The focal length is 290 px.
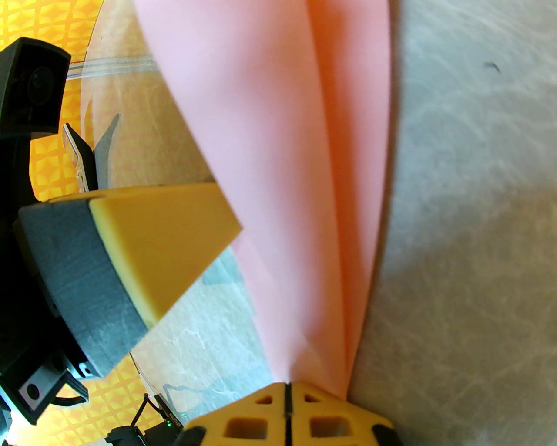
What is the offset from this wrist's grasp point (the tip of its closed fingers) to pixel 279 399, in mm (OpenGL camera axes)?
(-4, 3, 16)

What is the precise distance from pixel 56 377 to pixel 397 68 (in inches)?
5.28

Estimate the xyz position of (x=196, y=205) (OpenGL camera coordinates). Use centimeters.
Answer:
(-2.3, 0.9, -7.4)

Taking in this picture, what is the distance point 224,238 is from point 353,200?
0.038 metres

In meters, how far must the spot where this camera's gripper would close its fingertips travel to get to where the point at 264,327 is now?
0.022

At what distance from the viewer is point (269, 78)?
6.2cm

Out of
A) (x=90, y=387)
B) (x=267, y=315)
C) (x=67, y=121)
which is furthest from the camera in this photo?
(x=90, y=387)

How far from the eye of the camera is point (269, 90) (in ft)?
0.209

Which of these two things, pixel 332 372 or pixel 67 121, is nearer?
pixel 332 372

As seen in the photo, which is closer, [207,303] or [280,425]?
[280,425]

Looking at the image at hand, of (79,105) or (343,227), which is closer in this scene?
(343,227)

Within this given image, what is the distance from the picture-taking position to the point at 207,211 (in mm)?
76

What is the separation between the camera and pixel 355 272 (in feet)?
0.202

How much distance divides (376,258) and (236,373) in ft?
0.329

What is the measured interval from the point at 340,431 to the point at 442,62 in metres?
0.092

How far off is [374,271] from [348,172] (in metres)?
0.021

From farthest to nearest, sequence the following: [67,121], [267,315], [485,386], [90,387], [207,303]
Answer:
[90,387], [67,121], [207,303], [267,315], [485,386]

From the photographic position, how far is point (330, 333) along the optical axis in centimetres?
7.1

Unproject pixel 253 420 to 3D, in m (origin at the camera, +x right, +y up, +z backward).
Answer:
(-0.008, -0.049, -0.067)

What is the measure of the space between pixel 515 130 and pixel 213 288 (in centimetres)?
11.4

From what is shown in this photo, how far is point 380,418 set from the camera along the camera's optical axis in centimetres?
6.5

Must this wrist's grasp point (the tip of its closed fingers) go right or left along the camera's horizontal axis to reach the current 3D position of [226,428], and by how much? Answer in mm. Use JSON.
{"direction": "left", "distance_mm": 17}

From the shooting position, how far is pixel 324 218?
63 mm

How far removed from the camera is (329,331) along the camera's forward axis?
7.1cm

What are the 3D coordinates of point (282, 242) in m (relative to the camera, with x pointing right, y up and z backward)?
(0.000, -0.001, -0.074)

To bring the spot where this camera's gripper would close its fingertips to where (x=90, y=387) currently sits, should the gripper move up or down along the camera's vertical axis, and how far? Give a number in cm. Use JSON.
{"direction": "down", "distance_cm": 33.1}

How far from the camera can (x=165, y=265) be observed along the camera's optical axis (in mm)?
67
